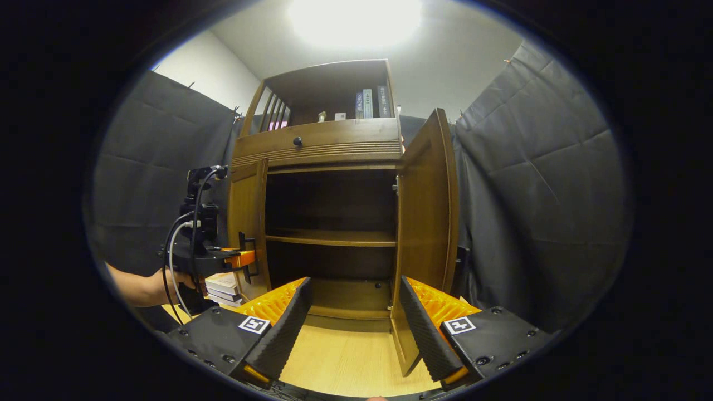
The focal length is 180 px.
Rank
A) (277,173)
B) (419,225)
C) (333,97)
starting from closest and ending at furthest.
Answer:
(419,225) → (277,173) → (333,97)

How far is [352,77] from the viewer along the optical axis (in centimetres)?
59.7

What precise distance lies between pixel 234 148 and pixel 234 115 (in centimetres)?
94.2

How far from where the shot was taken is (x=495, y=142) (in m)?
0.677

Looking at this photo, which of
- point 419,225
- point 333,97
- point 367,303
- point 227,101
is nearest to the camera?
point 419,225

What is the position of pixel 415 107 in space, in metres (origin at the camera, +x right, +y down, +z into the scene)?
(0.491, -0.936, 1.245)

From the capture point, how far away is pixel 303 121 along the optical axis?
846 mm

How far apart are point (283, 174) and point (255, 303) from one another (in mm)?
479

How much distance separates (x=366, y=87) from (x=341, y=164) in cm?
55.4

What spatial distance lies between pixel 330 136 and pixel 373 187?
0.398 meters

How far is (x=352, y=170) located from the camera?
1.536 ft

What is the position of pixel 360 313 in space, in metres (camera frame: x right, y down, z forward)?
(0.010, 0.405, 0.487)

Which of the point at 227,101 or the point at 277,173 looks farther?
the point at 227,101

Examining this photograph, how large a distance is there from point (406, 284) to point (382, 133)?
428 mm

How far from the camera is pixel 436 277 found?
171 millimetres

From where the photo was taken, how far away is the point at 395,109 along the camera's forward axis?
45.6 cm

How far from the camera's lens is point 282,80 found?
0.585 meters

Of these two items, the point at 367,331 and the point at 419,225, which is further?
the point at 367,331

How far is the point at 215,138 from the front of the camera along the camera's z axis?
85.5 centimetres

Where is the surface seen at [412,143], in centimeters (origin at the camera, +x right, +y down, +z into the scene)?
(9.3, -11.8, 27.7)

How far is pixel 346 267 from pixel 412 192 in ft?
2.209

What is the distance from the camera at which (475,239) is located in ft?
2.795

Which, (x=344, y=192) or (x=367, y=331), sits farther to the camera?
(x=344, y=192)
